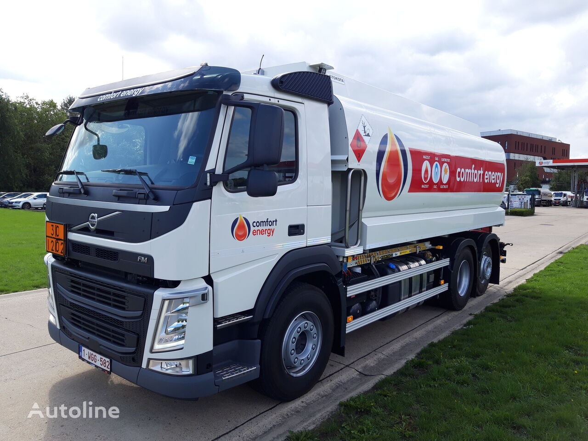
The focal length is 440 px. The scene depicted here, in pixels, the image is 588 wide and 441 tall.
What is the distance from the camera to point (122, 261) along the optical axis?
3.31 m

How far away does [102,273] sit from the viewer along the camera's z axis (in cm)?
360

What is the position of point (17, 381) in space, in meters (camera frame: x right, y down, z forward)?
(-2.76, 1.60, 4.38)

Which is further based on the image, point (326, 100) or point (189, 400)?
point (326, 100)

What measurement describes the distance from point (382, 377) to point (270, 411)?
1.39 metres

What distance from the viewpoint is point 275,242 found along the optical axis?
12.5 ft

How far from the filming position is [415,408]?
396 cm

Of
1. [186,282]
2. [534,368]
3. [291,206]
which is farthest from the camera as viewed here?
[534,368]

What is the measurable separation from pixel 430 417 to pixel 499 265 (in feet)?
19.2

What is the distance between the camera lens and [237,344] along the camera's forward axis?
3604 mm

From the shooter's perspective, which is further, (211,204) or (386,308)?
(386,308)

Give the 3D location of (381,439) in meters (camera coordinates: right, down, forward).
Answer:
(0.69, 1.73, 3.47)

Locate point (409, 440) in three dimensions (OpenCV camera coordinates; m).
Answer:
(0.91, 1.74, 3.48)

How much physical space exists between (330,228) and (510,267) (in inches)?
344

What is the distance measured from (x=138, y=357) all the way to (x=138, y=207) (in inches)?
44.2

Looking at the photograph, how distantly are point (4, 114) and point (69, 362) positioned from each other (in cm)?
5275

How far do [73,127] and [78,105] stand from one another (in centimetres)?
37

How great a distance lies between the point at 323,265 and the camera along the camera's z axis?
4.22 m

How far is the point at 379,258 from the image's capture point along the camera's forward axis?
5.52m

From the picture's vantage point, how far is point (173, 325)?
3.13 meters

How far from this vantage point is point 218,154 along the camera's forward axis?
3324 mm

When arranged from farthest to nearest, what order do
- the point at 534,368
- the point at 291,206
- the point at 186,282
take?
the point at 534,368
the point at 291,206
the point at 186,282

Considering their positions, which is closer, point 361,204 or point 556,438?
point 556,438
